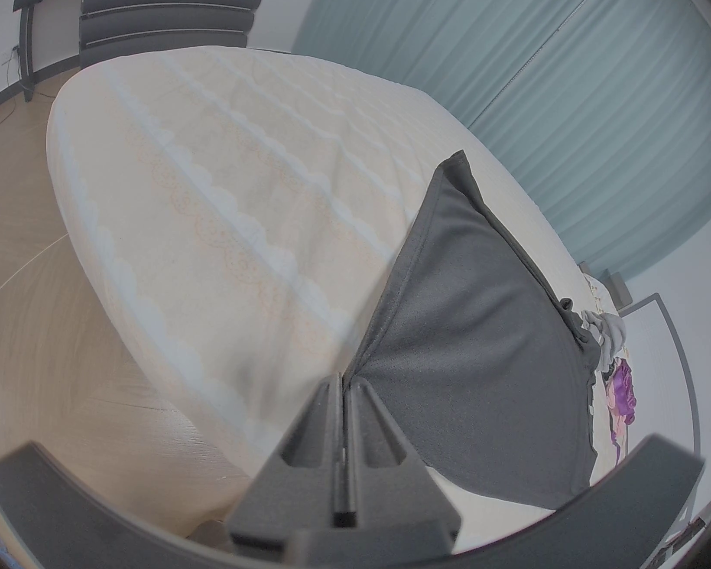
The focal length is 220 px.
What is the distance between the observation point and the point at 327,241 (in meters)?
0.157

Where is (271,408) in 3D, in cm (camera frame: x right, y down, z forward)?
(-4.1, 6.2, 10.0)

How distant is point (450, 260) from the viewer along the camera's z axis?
0.214 m

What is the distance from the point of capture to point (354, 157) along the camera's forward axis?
22.4cm

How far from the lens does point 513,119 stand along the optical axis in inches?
39.27

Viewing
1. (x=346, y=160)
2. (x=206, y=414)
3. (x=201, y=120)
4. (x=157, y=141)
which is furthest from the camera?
(x=346, y=160)

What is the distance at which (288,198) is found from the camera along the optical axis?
0.154 metres

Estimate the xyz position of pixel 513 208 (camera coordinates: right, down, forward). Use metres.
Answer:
(0.438, -0.200, 0.524)

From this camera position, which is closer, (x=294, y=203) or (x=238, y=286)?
(x=238, y=286)

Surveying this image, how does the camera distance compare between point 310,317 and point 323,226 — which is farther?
point 323,226

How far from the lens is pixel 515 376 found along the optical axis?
0.192m

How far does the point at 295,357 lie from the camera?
0.115 meters

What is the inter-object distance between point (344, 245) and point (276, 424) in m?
0.122

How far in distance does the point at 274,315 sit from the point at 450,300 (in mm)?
143

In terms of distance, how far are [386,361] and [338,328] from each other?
0.035 metres

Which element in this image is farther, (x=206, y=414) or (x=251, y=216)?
(x=251, y=216)

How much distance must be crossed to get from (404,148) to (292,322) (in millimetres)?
318

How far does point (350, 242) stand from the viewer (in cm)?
16.7

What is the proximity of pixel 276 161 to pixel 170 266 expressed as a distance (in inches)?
4.66

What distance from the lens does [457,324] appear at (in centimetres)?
17.8

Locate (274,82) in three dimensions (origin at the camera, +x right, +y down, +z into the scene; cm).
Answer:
(-11.2, -28.0, 22.8)

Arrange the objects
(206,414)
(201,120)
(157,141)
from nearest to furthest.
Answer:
1. (206,414)
2. (157,141)
3. (201,120)

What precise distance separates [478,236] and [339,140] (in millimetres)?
217
